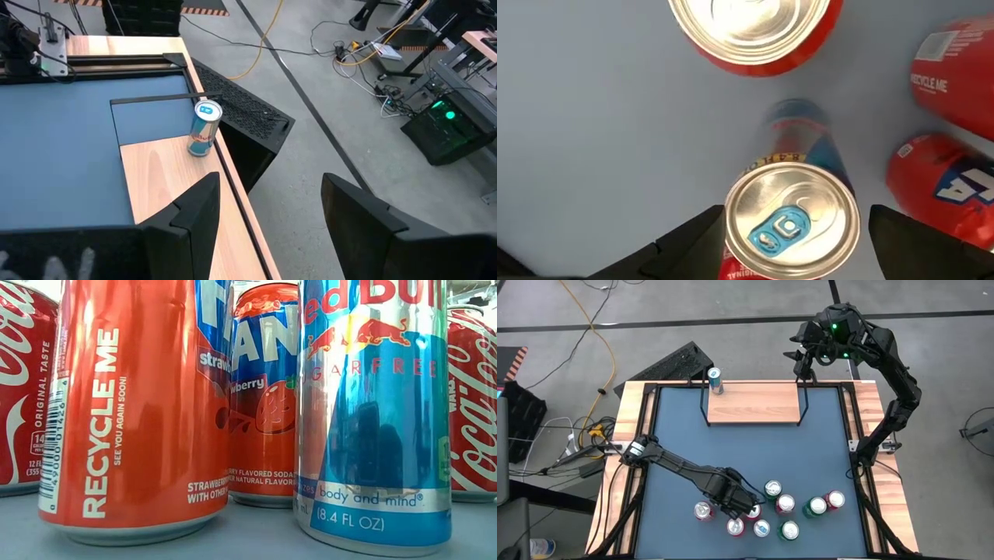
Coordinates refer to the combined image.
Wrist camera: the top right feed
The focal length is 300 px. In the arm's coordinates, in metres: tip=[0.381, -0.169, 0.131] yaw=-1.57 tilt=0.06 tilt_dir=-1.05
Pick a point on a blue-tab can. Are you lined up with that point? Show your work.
Blue-tab can: pixel (791, 230)
Going straight down, the gripper lands at: (797, 218)
Gap right in the picture ≈ -0.002 m
Gap up in the picture ≈ -0.005 m
Picture right, in the arm's axes = (cos(yaw), sin(yaw)) = (cos(-1.57), sin(-1.57)) = (0.001, -1.000)
Picture up, in the arm's axes = (-sin(yaw), cos(yaw)) = (1.000, 0.001)
Move = gap right × picture right + gap up × picture up = -0.002 × (0.001, -1.000) + (-0.005) × (1.000, 0.001) = (-0.005, 0.002) m
Target = tip + move = (0.381, -0.169) + (-0.005, 0.002) = (0.376, -0.167) m
Length of the move = √((-0.005)² + 0.002²) = 0.005 m
Lined up (within 0.02 m)? 0.005 < 0.02, so yes
